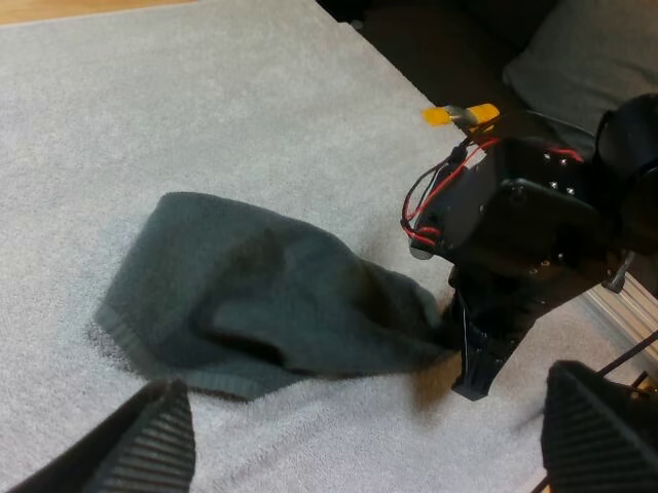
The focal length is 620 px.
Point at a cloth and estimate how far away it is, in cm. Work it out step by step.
Pixel: (233, 297)
Endpoints: (120, 272), (440, 346)
Apparent size = √((440 − 120)² + (346 − 272)²) = 328 px
Actual size ≈ 26.9 cm
Depth = focal length × actual size / apparent size = 620 × 26.9 / 328 = 50.8 cm
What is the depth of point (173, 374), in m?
0.449
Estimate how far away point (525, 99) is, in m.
1.348
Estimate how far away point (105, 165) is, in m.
0.560
